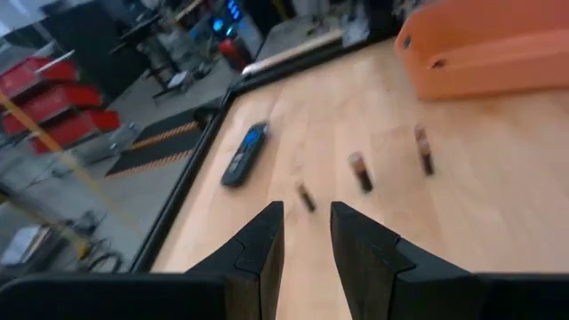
> Without any mirroring error, which side of the gripper does the black remote show up on in the camera image, right or left?
Left.
> In a horizontally flipped copy of this photo, is the black remote to the left or right of the black-and-copper battery at (356, 158)?
Right.
